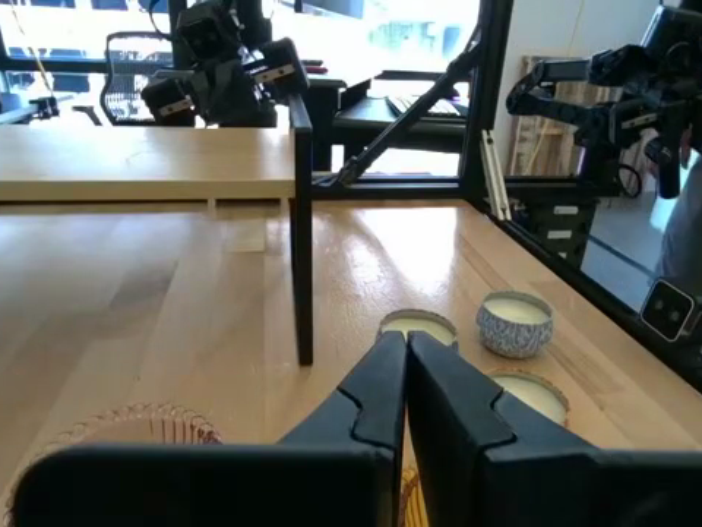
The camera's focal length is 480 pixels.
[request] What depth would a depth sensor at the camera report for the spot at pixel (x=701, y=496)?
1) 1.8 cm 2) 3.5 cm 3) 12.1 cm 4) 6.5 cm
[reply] 2)
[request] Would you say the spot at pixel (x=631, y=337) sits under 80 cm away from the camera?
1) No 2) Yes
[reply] 2)
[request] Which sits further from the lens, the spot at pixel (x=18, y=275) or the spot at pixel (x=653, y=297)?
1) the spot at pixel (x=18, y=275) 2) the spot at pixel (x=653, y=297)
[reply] 1)
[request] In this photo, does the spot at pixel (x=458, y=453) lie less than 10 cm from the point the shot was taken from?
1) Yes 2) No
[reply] 1)
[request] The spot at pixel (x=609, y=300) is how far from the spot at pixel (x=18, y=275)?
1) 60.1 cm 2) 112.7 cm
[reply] 1)
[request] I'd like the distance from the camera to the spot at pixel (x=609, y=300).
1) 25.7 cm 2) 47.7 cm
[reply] 2)
